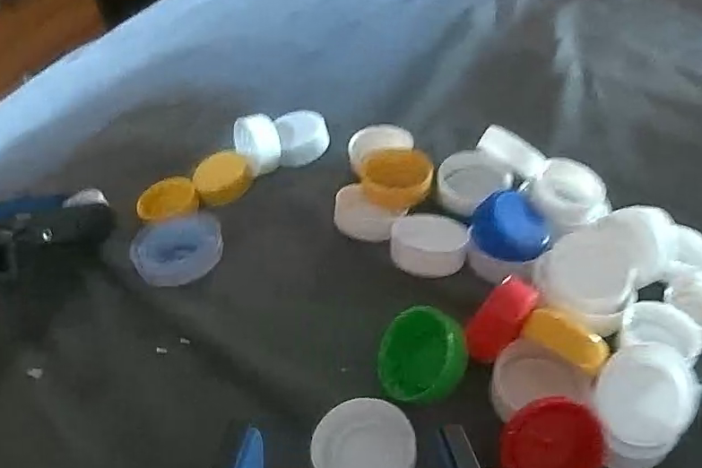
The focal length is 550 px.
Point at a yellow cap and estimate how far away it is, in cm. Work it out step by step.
Pixel: (223, 176)
Edges: (195, 191), (249, 164)
Apparent size = √((249 − 195)² + (191 − 164)²) = 60 px
Actual size ≈ 2.8 cm
Distance = focal length × actual size / apparent size = 550 × 2.8 / 60 = 25.7 cm
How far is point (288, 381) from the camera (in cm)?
18.2
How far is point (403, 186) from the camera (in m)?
0.21
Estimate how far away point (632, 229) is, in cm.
18.1
